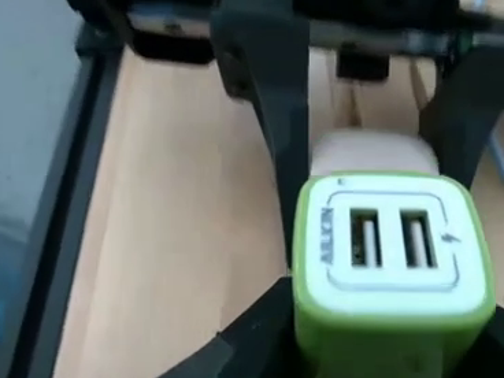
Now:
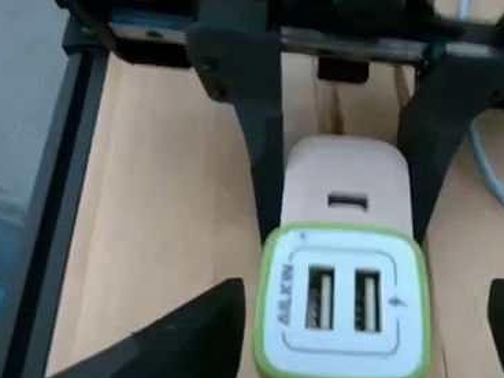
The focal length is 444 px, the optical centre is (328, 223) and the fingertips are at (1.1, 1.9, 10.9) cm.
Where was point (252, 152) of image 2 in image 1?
[276, 146]
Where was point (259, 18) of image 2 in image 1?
[285, 5]
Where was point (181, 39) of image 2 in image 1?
[202, 29]
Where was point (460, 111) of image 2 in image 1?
[491, 101]
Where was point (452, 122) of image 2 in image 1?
[482, 113]
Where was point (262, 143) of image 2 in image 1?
[287, 134]
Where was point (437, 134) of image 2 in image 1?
[466, 126]
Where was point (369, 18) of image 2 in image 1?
[397, 5]
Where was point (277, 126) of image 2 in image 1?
[303, 118]
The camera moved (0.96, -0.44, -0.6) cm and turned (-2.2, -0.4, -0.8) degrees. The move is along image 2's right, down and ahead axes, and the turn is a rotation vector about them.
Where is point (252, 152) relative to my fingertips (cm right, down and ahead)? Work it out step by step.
Match in image 1: (276, 146)
Lens distortion: small
Without the rotation = (276, 146) rotated by (2.2, 0.4, 0.8) degrees = (280, 128)
Shift in x = 280 − 252 = 28 px
Pixels from centre = 280 − 328 = -48 px
Depth = (focal length × move right − pixels from centre × move ahead) ÷ shift = (444 × 0.96 − (-48) × (-0.6)) ÷ 28 = (426.24 − 28.8) ÷ 28 = 397.44 ÷ 28 = 14.2 cm
Right of the camera = (x − centre x) × depth ÷ focal length = (252 − 328) × 14.2 ÷ 444 = -2.4 cm
Down from the camera = (y − centre y) × depth ÷ focal length = (152 − 223) × 14.2 ÷ 444 = -2.3 cm
Offset = (right, down, depth) − fingertips = (-2.4, -2.3, 14.2) − (1.1, 1.9, 10.9) = (-3.5, -4.2, 3.3) cm
Between the fingers? no
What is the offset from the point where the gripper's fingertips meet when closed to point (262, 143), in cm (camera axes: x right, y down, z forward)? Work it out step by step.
Match in image 1: (287, 134)
Lens distortion: small
Without the rotation = (287, 134) rotated by (2.2, 0.4, 0.8) degrees = (291, 116)
Shift in x = 291 − 262 = 29 px
Pixels from centre = 291 − 328 = -37 px
Depth = (focal length × move right − pixels from centre × move ahead) ÷ shift = (444 × 0.96 − (-37) × (-0.6)) ÷ 29 = (426.24 − 22.2) ÷ 29 = 404.04 ÷ 29 = 13.9 cm
Right of the camera = (x − centre x) × depth ÷ focal length = (262 − 328) × 13.9 ÷ 444 = -2.1 cm
Down from the camera = (y − centre y) × depth ÷ focal length = (143 − 223) × 13.9 ÷ 444 = -2.5 cm
Offset = (right, down, depth) − fingertips = (-2.1, -2.5, 13.9) − (1.1, 1.9, 10.9) = (-3.2, -4.4, 3.0) cm
Between the fingers? no
